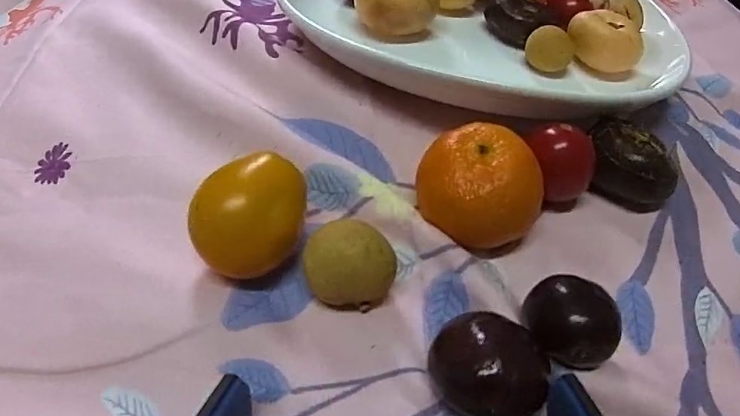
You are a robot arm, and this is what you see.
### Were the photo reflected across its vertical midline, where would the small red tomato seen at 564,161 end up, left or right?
left

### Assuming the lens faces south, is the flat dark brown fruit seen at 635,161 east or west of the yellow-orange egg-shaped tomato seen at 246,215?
west

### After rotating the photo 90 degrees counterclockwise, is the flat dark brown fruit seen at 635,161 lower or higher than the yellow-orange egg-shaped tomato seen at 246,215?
higher

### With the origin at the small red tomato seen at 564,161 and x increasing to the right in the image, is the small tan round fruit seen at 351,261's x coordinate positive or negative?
negative

